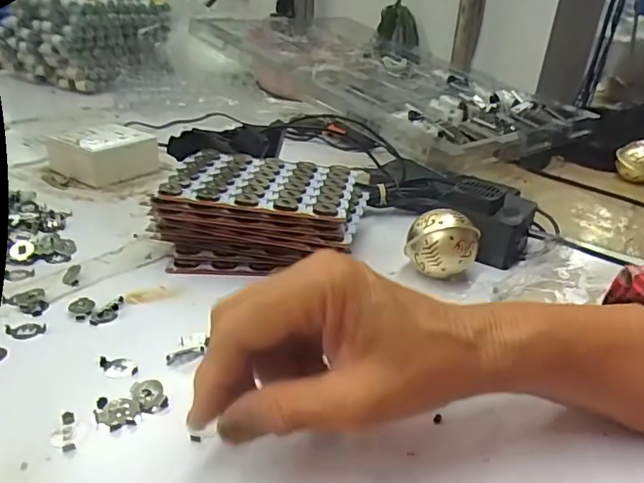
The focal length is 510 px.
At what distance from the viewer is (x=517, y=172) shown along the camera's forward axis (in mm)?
676

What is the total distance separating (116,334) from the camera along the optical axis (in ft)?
1.083

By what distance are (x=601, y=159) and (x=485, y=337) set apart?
631 mm

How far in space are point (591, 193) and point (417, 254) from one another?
0.348 meters

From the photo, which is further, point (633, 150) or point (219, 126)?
point (219, 126)

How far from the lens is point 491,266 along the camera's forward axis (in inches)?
17.45

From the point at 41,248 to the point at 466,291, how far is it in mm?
343

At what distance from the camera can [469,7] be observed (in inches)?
34.39

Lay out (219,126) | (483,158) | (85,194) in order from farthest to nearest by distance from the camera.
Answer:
(219,126) → (483,158) → (85,194)

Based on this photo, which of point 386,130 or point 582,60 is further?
point 582,60

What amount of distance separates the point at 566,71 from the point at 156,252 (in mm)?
1135

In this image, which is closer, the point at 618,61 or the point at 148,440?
the point at 148,440

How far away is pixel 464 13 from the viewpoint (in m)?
0.878

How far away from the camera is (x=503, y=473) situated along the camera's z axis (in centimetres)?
25.5

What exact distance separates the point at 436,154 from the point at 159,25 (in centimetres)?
65.4

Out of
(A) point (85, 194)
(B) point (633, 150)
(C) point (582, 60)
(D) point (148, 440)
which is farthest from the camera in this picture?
(C) point (582, 60)

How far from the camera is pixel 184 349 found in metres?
0.320

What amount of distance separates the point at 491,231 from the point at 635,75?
1095 millimetres

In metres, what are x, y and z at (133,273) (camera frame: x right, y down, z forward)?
(-0.145, 0.025, 0.393)

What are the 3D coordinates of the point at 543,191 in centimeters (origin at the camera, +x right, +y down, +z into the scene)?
(27.1, -6.2, 62.6)

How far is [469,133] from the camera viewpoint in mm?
624

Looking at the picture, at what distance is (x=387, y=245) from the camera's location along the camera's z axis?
475 mm

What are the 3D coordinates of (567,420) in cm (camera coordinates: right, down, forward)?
(13.6, 9.9, 28.4)
